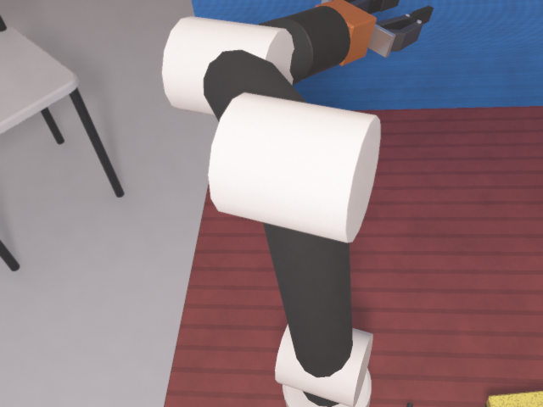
Input: Report the depth value at the spot at x=16, y=227. (in cm) Return JSON.
Output: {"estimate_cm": 181.1}
Input: Give an estimate of the distance between the spot at x=378, y=164 and the spot at x=281, y=103. (in cm) Return JSON.
Output: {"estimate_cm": 60.6}
Input: Distance of the spot at x=281, y=103 from the lens (cm)? Return JSON.
Output: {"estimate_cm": 34.9}
Input: Which one's nearer, the spot at x=93, y=297 or the spot at x=356, y=231? Return JSON.
Output: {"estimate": "spot at x=356, y=231"}
